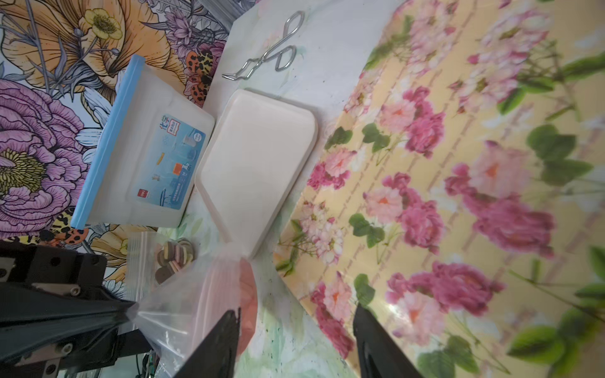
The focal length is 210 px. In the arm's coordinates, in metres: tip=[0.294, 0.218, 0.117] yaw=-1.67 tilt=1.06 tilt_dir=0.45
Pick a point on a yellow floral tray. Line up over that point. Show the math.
Yellow floral tray: pixel (448, 221)
Spot straight below the gripper: (388, 305)
Gap right in the picture ~ 0.051 m
Gap up in the picture ~ 0.053 m
Picture right, in the arm's axes = (cos(yaw), sin(yaw)) = (cos(-1.67), sin(-1.67)) = (-0.099, -0.995)
Picture up, in the arm's axes = (-sin(yaw), cos(yaw)) = (0.995, -0.099)
Move = gap right * picture right + gap up * picture up = 0.051 * (-0.099, -0.995) + 0.053 * (0.995, -0.099) = (0.048, -0.056) m
New position = tip + move = (0.294, 0.218) + (0.048, -0.056) = (0.342, 0.162) m
Length of the move = sqrt(0.048**2 + (-0.056)**2) = 0.074 m
Lined up already (within 0.02 m)? 0.074 >= 0.02, so no
